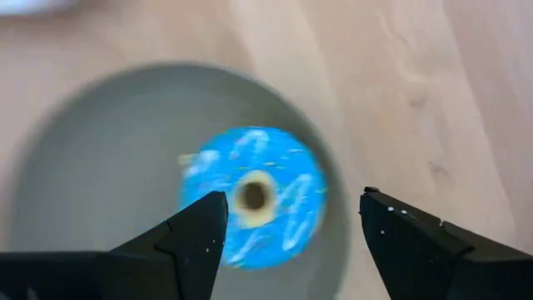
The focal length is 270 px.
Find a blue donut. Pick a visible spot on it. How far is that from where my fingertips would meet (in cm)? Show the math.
Where the fingertips would meet: at (294, 197), depth ≈ 10.9 cm
Blue donut: at (248, 149), depth ≈ 14.2 cm
Forward = object depth - fingertip depth = 14.2 - 10.9 = 3.3 cm
Right of the fingertips ≈ -2.1 cm
Down from the fingertips ≈ -1.9 cm
Total distance = √(forward² + right² + down²) = √(3.3² + (-2.1)² + (-1.9)²) = 4.3 cm
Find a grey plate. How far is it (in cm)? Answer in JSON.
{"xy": [97, 187], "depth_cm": 16.1}
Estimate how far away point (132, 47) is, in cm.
16.9
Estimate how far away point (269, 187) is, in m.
0.141
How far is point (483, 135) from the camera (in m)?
0.183
